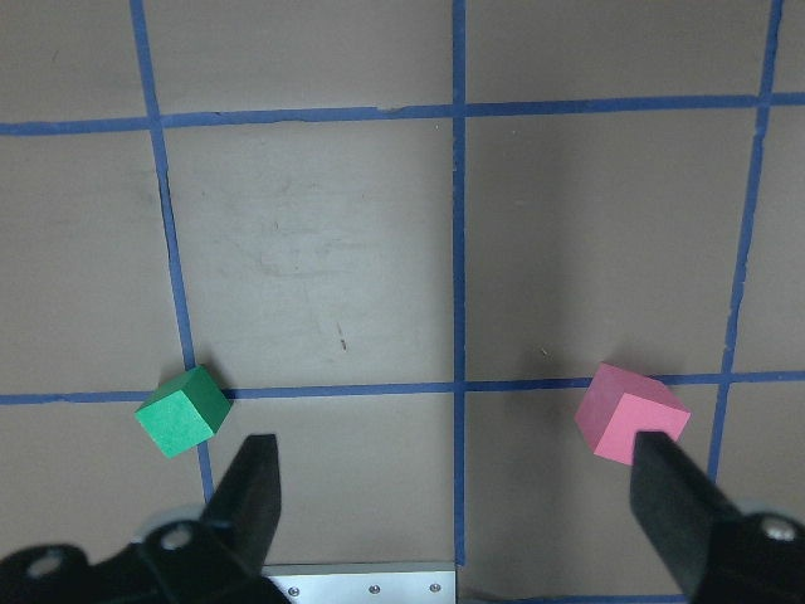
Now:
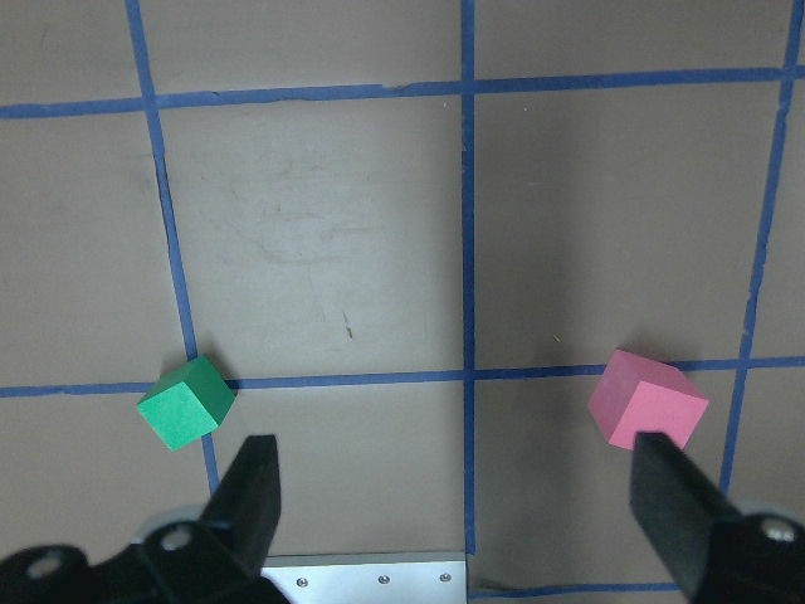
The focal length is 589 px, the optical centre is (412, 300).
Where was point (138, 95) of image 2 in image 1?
[144, 114]
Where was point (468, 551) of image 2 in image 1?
[458, 562]
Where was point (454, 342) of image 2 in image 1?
[445, 355]
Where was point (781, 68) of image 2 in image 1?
[758, 96]
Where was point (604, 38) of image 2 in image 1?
[589, 65]
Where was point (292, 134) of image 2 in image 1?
[290, 152]
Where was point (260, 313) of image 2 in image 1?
[257, 325]
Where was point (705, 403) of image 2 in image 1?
[687, 416]
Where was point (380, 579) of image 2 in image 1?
[371, 589]
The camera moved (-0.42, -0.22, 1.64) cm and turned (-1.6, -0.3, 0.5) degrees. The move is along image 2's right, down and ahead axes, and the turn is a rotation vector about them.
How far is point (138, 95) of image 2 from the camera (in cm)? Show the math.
Match in image 1: (144, 114)
Lens distortion: small
Corrected for the turn = (144, 114) rotated by (1.6, 0.3, -0.5) degrees = (144, 99)
Shift in x = 144 - 138 = 6 px, too small to triangulate
Estimated depth ≈ 43.8 cm
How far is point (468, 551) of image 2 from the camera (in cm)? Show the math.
Match in image 1: (458, 562)
Lens distortion: small
Corrected for the turn = (458, 562) rotated by (1.6, 0.3, -0.5) degrees = (463, 542)
Shift in y = 542 - 551 = -9 px, too small to triangulate
Estimated depth ≈ 57.7 cm
